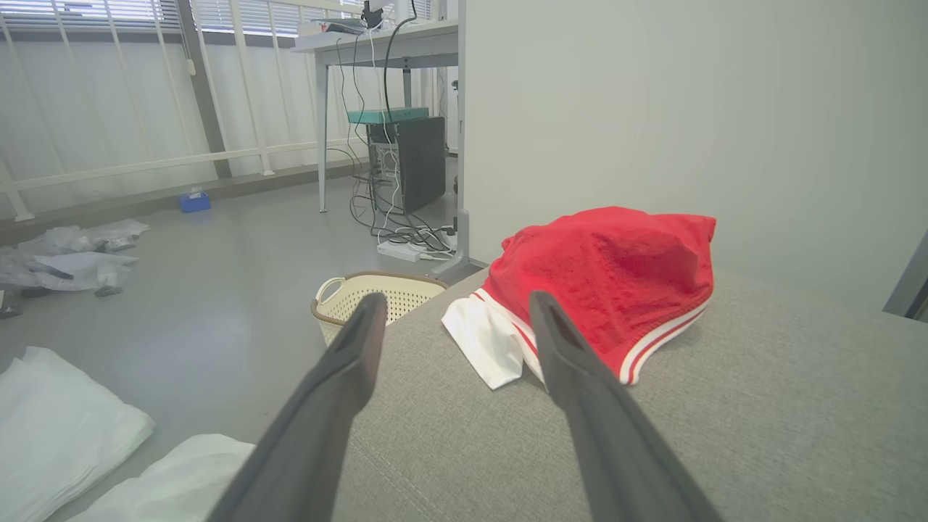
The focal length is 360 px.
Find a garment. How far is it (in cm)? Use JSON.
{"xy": [620, 259], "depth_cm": 29.0}
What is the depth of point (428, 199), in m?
1.751
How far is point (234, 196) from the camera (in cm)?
182.2
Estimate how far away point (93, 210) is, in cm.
137.8
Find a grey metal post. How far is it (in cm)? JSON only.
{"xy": [201, 82], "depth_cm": 151.7}
